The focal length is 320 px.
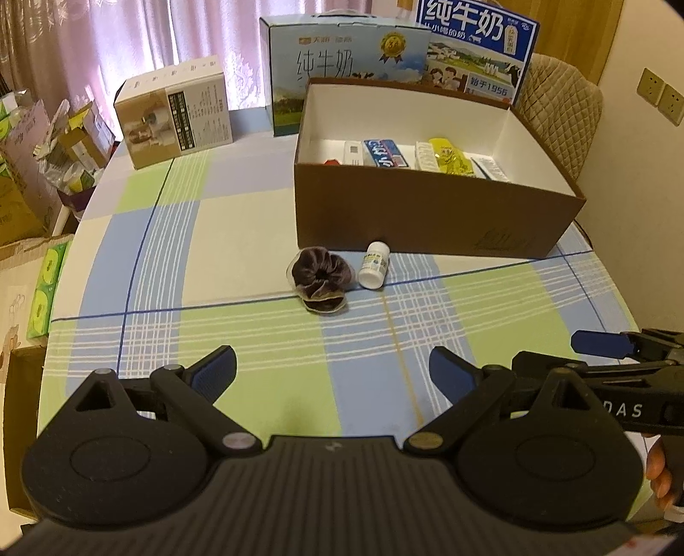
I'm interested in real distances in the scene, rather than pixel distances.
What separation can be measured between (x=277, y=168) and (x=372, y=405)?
376 mm

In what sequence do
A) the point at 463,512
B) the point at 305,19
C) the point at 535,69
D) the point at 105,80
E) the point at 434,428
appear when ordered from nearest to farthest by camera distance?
the point at 463,512 < the point at 434,428 < the point at 305,19 < the point at 535,69 < the point at 105,80

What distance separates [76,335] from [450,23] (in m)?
0.785

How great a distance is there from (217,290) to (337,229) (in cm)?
15.2

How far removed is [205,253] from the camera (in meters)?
0.377

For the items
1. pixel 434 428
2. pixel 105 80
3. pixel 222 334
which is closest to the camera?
pixel 434 428

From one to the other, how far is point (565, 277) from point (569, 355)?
0.132 metres

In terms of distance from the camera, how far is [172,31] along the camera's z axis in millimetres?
953

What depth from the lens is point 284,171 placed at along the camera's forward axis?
48.0 centimetres

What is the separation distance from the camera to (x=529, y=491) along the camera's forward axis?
0.129ft

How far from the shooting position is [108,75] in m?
1.014

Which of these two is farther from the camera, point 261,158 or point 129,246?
point 261,158

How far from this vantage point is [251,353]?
306 mm

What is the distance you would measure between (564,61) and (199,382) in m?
1.033

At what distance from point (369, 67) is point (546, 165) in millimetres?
334

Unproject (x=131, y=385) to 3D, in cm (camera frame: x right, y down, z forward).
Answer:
(-6.3, 3.5, 7.9)

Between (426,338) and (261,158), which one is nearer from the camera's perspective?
(426,338)

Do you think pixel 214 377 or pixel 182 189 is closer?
pixel 214 377

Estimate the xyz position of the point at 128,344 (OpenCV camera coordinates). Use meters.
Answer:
(-0.230, 0.080, 0.296)

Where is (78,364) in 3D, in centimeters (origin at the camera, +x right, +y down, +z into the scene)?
(-29.7, 10.7, 26.9)

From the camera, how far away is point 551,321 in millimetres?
340

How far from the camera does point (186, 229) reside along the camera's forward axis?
1.310 feet

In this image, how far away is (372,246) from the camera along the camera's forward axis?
36.5 cm
